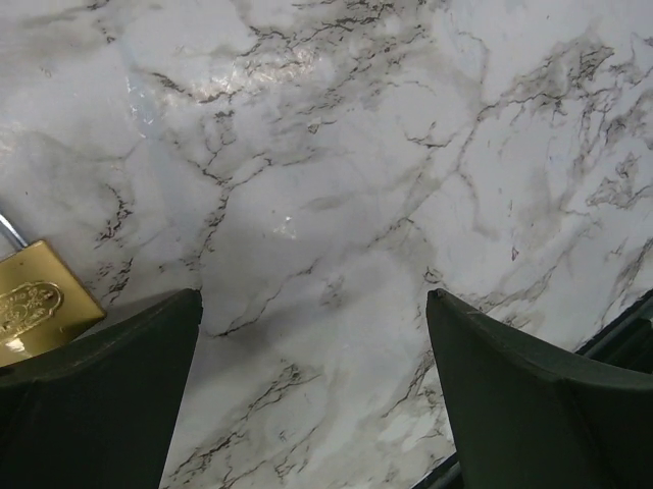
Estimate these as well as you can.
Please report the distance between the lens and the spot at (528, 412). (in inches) 2.9 inches.
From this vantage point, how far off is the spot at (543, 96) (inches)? 9.2 inches.
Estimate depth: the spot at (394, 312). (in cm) 20.6 centimeters.
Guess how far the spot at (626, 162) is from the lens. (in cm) 29.6 centimeters.
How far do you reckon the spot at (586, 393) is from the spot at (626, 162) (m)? 0.313 meters.
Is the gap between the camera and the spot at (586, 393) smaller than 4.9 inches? Yep.
